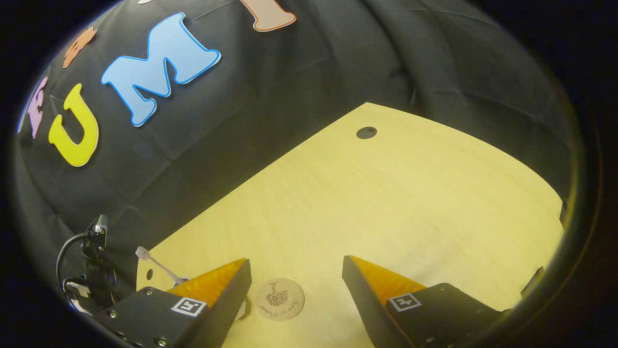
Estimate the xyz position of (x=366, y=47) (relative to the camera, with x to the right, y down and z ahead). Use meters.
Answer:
(0.208, -0.488, 0.486)

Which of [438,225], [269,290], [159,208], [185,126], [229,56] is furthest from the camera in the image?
[159,208]

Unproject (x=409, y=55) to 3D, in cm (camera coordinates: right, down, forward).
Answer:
(33.7, -43.4, 42.7)

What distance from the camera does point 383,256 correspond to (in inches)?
9.08

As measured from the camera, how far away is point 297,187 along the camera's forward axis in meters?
0.422

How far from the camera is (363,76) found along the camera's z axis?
57.1cm

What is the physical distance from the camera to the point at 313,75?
0.514 m

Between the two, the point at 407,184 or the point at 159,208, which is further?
the point at 159,208

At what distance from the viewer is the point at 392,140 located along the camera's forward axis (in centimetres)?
40.1

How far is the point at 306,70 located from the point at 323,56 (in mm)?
86

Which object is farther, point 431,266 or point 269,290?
point 269,290

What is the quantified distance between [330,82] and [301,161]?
0.321 metres

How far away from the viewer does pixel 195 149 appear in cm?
47.1

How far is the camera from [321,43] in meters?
0.464

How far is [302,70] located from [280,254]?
55.0cm

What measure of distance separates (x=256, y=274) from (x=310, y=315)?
13.3 centimetres

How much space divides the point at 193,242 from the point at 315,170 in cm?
40.1

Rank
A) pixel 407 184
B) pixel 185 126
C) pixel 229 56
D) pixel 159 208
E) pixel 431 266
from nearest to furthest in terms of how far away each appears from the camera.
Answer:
pixel 431 266
pixel 407 184
pixel 229 56
pixel 185 126
pixel 159 208

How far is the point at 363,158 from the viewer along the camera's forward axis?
15.78 inches

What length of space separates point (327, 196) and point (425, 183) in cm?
19.0

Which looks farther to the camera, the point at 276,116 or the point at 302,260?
the point at 276,116

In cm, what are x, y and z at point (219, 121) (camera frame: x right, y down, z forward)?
(-24.8, -17.0, 46.6)

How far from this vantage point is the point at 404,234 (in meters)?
0.241
